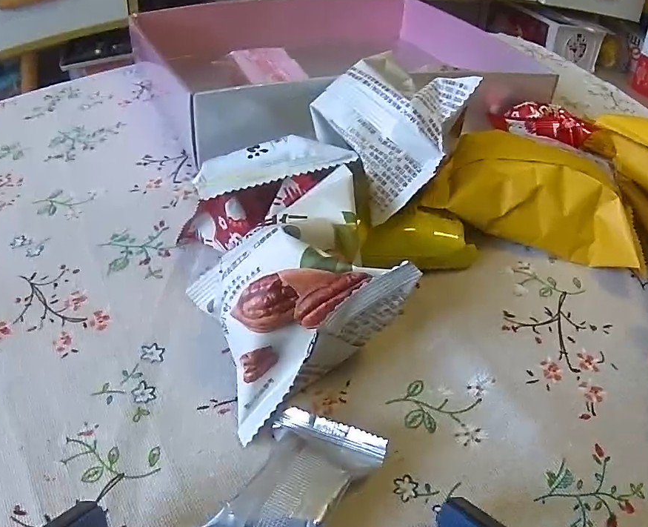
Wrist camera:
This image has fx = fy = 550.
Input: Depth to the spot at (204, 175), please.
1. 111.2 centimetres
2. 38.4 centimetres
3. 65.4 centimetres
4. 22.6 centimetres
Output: 4.
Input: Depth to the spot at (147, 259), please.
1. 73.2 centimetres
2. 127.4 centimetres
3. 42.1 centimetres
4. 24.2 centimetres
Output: 4.
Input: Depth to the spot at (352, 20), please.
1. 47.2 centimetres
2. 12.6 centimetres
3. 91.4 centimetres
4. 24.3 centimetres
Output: 1.
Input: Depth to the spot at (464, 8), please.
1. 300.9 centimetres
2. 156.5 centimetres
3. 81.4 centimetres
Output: 2.
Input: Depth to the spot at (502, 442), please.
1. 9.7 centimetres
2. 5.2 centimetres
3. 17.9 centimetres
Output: 3.
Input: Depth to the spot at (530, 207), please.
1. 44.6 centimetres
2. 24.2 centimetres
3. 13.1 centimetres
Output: 2.
